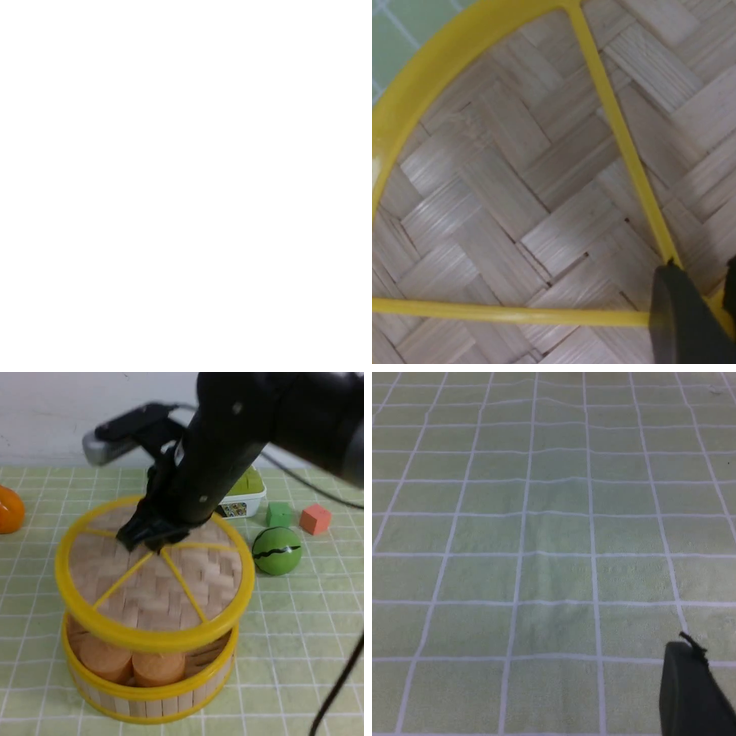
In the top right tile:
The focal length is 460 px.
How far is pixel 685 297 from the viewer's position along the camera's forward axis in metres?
0.10

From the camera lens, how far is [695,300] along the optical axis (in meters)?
0.10

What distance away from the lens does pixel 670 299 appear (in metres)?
0.10

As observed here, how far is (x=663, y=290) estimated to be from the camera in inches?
3.98
